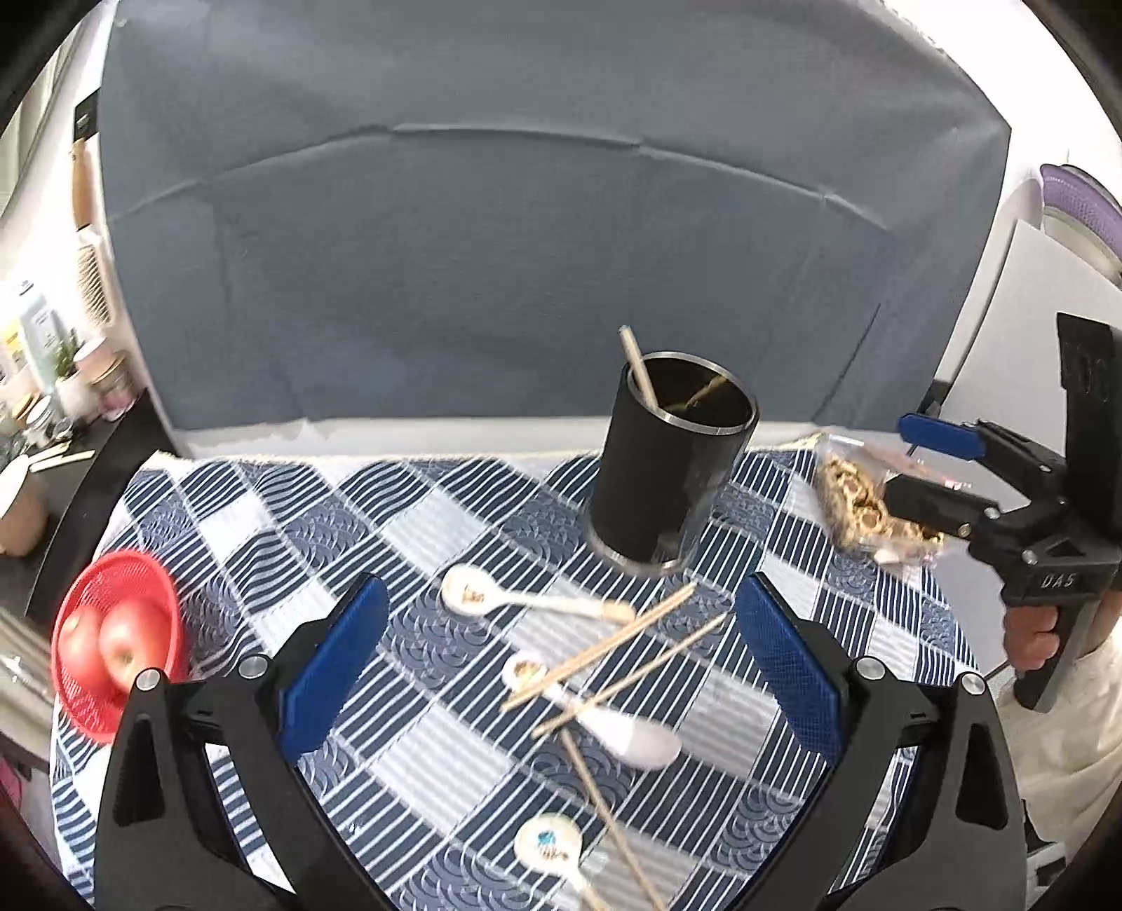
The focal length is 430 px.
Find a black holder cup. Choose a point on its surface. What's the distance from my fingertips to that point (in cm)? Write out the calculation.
Where the fingertips would meet: at (558, 568), depth ≈ 13.1 cm
Black holder cup: at (667, 460), depth ≈ 28.0 cm
Forward = object depth - fingertip depth = 28.0 - 13.1 = 14.9 cm
Right of the fingertips ≈ 7.2 cm
Down from the fingertips ≈ -3.2 cm
Straight-line distance = sqrt(forward^2 + right^2 + down^2) = sqrt(14.9^2 + 7.2^2 + (-3.2)^2) = 16.9 cm
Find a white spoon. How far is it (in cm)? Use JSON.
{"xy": [644, 745], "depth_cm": 23.4}
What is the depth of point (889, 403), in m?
0.54
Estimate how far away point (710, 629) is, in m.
0.33
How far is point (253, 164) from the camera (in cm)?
24.4
